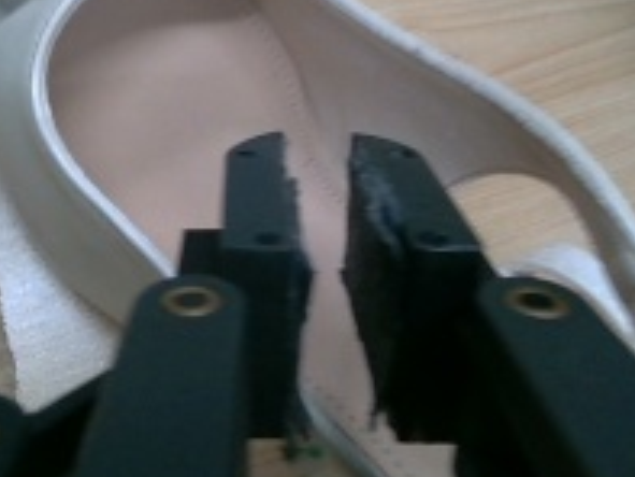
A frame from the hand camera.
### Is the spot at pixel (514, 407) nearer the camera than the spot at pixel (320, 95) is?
Yep

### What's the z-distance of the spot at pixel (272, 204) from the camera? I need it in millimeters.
About 89 mm

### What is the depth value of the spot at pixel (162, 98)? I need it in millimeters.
About 166 mm

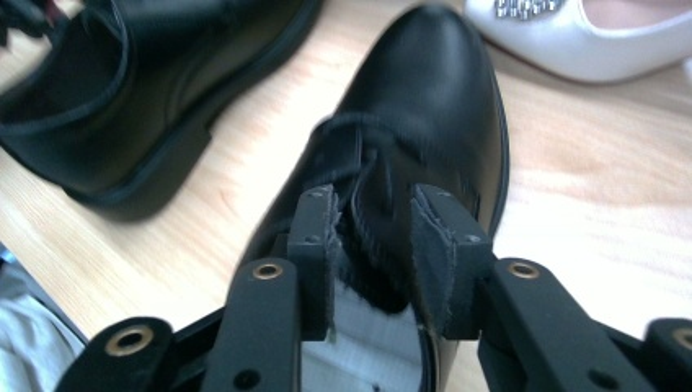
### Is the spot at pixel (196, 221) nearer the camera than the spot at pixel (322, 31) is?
Yep

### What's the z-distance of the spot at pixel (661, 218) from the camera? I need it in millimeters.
About 182 mm

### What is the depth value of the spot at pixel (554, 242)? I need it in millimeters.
About 190 mm

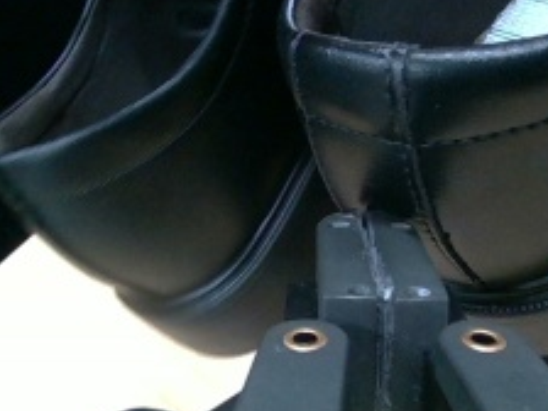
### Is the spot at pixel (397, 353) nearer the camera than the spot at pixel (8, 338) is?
Yep

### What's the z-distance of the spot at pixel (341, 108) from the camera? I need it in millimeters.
About 96 mm

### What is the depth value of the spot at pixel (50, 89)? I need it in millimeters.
About 169 mm

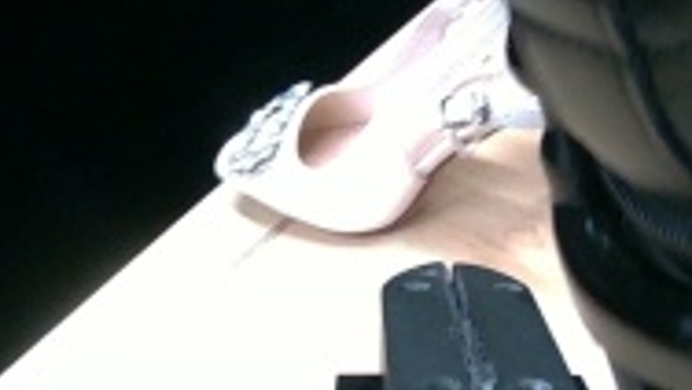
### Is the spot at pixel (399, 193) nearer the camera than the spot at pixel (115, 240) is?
Yep

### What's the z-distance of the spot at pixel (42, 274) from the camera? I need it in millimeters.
About 1003 mm

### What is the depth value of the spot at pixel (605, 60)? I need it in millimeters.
About 112 mm

